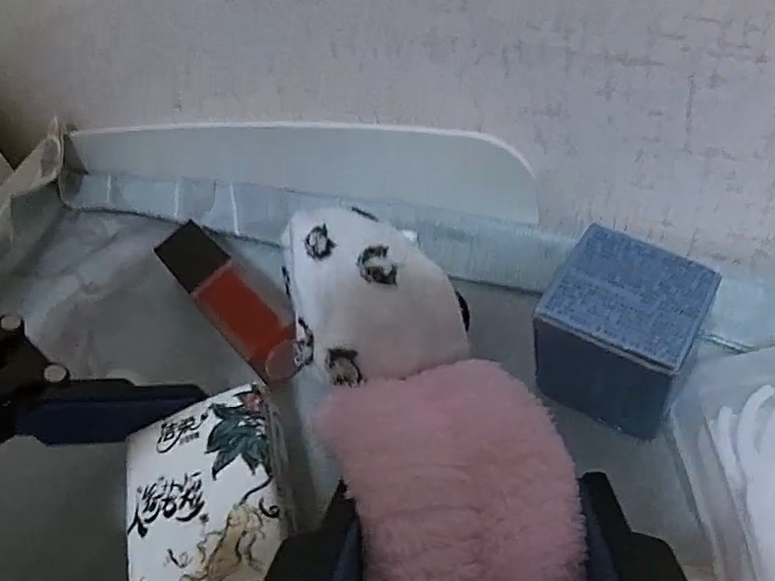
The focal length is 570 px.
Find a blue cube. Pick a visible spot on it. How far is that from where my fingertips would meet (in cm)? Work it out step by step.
Where the fingertips would meet: pixel (474, 496), depth ≈ 12.9 cm
Blue cube: pixel (620, 315), depth ≈ 12.7 cm
Ahead = object depth − fingertip depth = 12.7 − 12.9 = -0.2 cm
Right of the fingertips ≈ 3.3 cm
Down from the fingertips ≈ -4.2 cm
Straight-line distance = √(ahead² + right² + down²) = √((-0.2)² + 3.3² + (-4.2)²) = 5.3 cm
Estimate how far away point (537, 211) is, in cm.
18.0
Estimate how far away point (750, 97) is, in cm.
12.4
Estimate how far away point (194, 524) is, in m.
0.121
